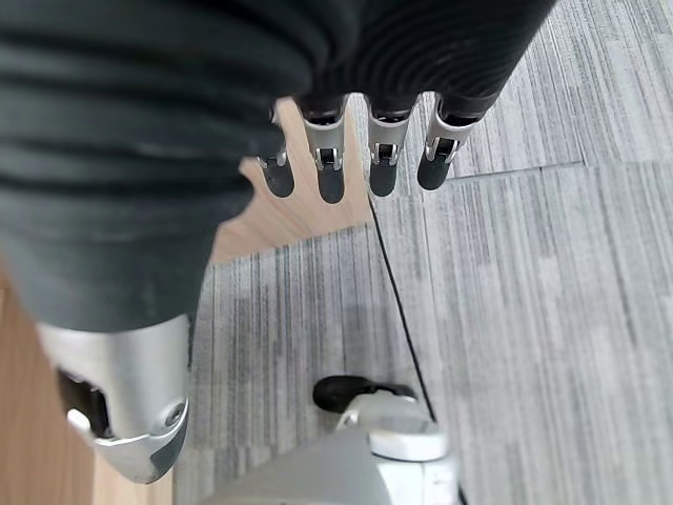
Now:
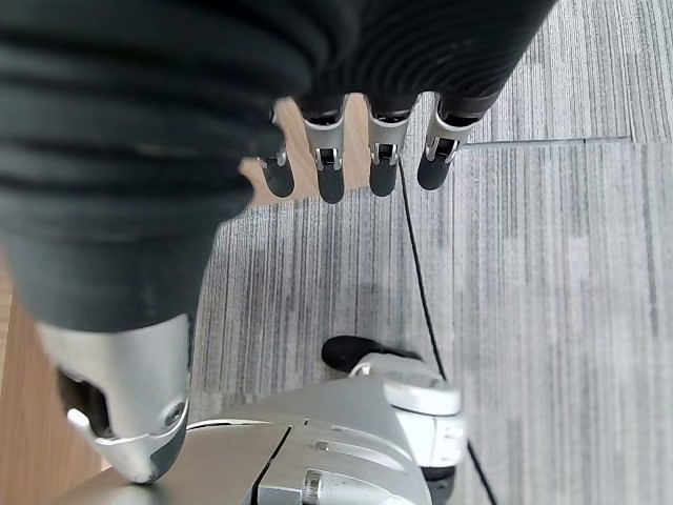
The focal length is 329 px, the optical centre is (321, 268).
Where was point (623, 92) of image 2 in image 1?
[570, 121]
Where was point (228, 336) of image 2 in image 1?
[218, 387]
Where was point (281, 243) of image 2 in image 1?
[264, 290]
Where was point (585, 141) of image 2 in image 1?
[541, 169]
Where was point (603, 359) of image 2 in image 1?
[588, 374]
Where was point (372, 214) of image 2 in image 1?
[351, 253]
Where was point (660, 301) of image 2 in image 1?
[634, 311]
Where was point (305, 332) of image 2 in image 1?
[295, 376]
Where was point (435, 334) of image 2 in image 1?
[423, 366]
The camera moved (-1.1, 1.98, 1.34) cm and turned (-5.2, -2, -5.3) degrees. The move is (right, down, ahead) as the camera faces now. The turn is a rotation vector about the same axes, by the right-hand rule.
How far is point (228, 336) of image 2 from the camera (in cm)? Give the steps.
Same point in image 1: (218, 387)
Lens distortion: small
Without the rotation = (218, 387) rotated by (5.2, 2, 5.3) degrees = (224, 344)
Disparity in y = 344 - 336 = 8 px, too small to triangulate
Estimated depth: about 66.9 cm
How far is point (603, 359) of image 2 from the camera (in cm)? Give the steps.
Same point in image 1: (588, 374)
Lens distortion: small
Without the rotation = (588, 374) rotated by (5.2, 2, 5.3) degrees = (590, 369)
Disparity in x = 590 - 603 = -13 px
Pixels from centre = 590 - 321 = 269 px
Depth = (focal length * move right - pixels from centre * move ahead) / disparity = (329 * (-1.1) - 269 * 1.34) / (-13) = (-361.9 - 360.46) / (-13) = -722.36 / (-13) = 55.6 cm
